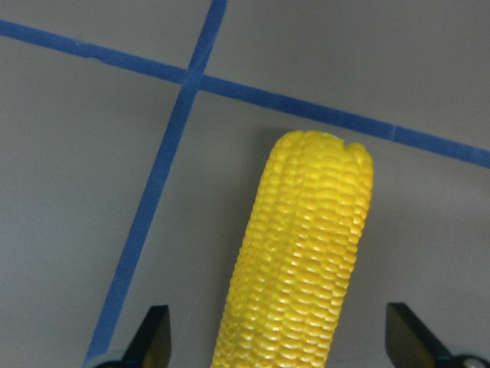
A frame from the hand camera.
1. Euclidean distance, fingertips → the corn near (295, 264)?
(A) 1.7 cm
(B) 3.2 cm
(B)
